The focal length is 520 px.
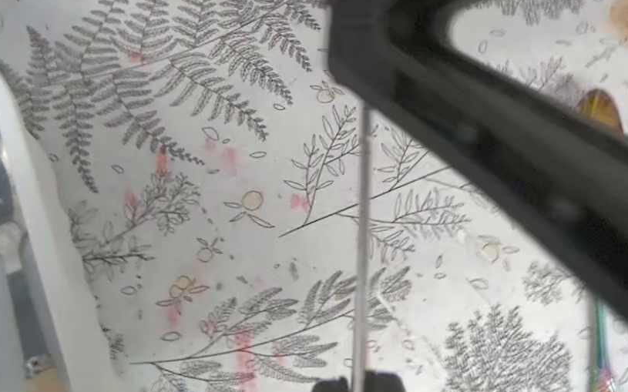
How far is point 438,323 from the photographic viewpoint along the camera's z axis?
0.741 feet

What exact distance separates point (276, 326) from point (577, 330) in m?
0.130

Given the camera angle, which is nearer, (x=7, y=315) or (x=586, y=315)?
(x=7, y=315)

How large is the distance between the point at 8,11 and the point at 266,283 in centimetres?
16.1

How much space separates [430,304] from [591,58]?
148 millimetres

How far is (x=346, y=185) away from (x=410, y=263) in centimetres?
4.2

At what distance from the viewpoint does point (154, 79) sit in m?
0.232

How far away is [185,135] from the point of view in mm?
229

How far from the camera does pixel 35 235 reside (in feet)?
0.508

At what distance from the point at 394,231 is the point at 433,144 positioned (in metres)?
0.170

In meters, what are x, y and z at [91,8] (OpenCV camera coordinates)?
(-0.101, -0.081, 0.235)

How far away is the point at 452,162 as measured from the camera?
2.38 inches

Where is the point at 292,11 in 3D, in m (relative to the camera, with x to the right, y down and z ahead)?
(-0.010, -0.084, 0.244)

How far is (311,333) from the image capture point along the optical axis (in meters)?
0.221

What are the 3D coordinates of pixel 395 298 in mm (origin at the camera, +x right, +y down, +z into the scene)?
(35, 38, 226)

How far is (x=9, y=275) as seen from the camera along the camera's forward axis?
21.1 cm

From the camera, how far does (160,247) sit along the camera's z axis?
0.221 meters

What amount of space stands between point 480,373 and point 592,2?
189 millimetres

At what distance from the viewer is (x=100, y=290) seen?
217mm

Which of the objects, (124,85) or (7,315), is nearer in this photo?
(7,315)
